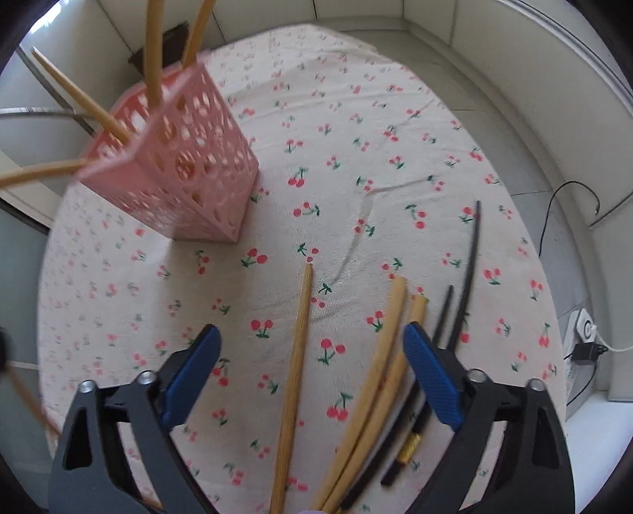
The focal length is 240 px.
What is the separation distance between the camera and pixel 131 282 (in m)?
0.17

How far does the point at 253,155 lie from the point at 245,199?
3.4cm

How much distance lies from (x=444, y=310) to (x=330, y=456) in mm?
112

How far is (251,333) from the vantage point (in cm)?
14.2

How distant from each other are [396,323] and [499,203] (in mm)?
125

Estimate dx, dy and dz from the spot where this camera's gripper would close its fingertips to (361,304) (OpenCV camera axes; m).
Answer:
(0.027, -0.011, 0.009)

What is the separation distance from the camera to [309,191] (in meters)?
0.17

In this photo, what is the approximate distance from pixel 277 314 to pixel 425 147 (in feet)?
0.55

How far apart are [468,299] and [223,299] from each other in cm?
15.6

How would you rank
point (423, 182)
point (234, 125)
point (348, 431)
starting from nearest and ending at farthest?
1. point (348, 431)
2. point (234, 125)
3. point (423, 182)

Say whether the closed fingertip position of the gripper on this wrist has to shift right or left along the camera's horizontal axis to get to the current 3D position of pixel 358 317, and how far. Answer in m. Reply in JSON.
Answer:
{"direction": "right", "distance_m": 0.025}

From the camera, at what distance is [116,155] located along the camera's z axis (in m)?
0.07

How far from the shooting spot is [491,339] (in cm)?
11.7

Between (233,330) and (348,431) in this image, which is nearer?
(348,431)

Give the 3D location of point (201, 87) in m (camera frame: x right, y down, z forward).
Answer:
(-0.057, -0.089, 0.091)

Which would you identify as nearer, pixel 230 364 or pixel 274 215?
pixel 230 364

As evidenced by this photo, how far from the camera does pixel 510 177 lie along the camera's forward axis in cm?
41.8

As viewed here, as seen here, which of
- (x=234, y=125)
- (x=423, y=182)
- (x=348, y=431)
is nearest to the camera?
(x=348, y=431)

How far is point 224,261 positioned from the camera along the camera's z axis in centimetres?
15.9

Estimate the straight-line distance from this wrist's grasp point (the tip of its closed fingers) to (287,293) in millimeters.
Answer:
29

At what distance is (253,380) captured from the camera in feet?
0.43

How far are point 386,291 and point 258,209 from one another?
102mm

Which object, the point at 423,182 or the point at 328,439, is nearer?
the point at 328,439

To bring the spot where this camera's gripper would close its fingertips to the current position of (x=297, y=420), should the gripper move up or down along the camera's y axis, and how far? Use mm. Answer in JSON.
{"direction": "down", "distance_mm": 58}

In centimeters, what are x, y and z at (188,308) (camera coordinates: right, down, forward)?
(-8.7, 3.3, 15.3)

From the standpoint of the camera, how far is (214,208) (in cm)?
13.0

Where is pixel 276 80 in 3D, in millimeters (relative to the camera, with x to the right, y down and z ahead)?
(-39, -196, 209)
